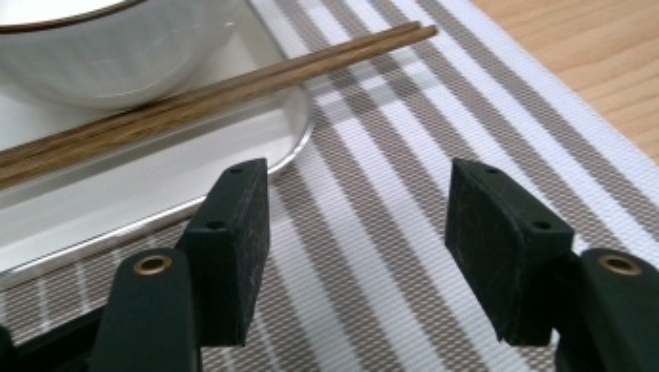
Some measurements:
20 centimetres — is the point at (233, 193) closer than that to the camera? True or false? true
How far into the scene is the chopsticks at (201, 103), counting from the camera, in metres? 0.151 metres
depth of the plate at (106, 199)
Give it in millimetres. 155 millimetres
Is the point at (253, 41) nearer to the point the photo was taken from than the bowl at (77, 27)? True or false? false
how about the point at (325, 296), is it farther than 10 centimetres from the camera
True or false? true
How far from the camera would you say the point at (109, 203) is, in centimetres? 15.4 centimetres
